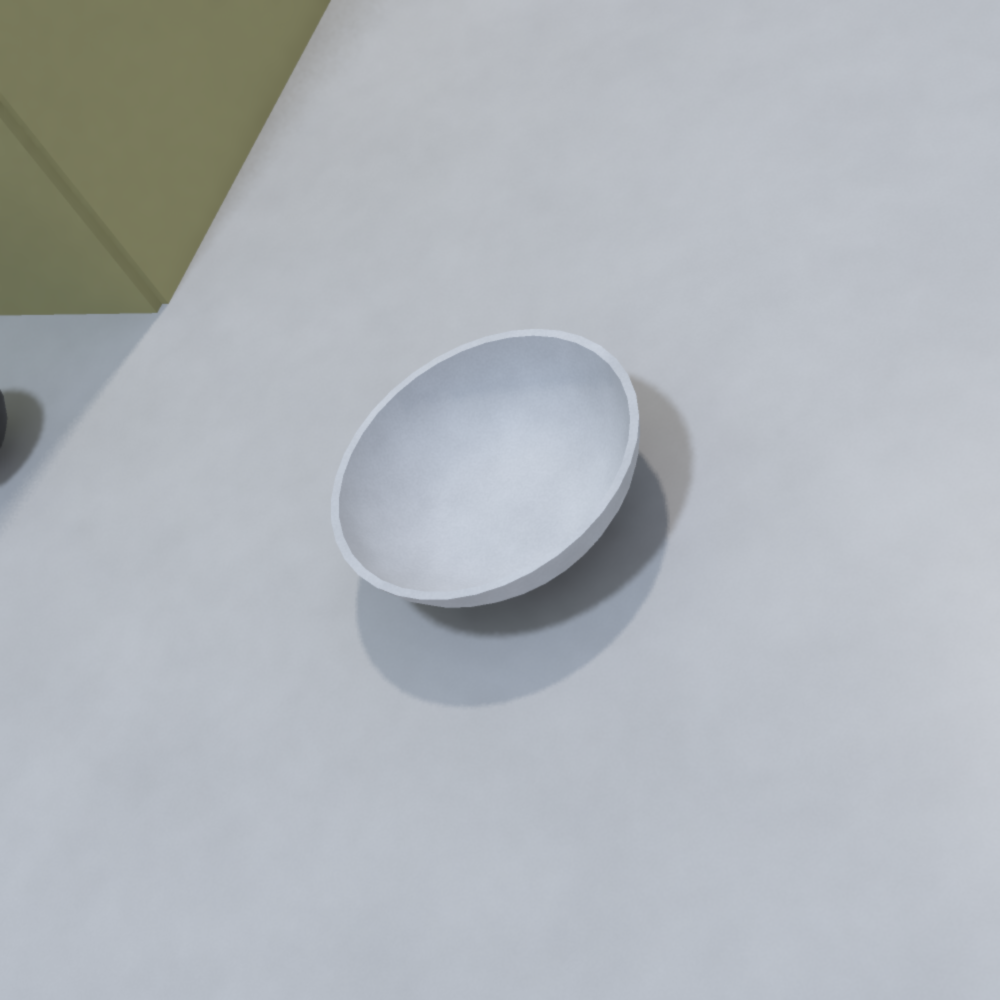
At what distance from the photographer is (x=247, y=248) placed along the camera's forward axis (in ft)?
2.78

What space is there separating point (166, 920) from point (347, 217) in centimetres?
30.9

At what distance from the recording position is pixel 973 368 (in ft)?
2.13

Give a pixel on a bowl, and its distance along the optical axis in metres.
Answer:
(488, 469), 0.706 metres

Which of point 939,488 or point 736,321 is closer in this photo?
point 939,488

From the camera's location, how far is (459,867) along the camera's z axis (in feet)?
2.02

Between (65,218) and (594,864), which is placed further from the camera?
(65,218)

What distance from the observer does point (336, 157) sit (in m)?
0.86

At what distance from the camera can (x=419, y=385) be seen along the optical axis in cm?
70.9

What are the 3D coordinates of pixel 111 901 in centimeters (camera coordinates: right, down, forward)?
(-12.5, 13.0, 66.5)

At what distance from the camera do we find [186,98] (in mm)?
852

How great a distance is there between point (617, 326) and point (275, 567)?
5.81 inches

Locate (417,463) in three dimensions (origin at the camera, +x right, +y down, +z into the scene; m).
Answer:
(-0.028, -0.013, 0.710)

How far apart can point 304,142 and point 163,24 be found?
7.8cm

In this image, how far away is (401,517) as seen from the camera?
700 mm

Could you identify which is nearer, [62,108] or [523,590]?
[523,590]

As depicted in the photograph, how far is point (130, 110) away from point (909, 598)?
0.39 m

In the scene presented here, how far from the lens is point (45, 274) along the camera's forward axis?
0.85 m
